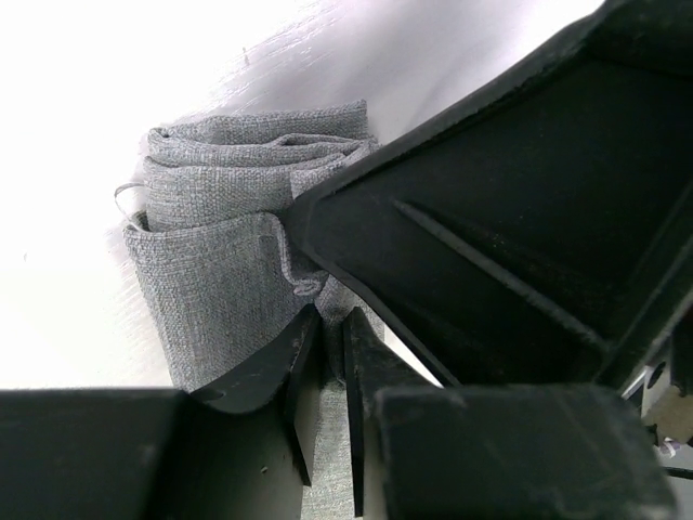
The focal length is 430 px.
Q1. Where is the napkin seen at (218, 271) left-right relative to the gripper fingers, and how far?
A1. Maybe 3 cm left.

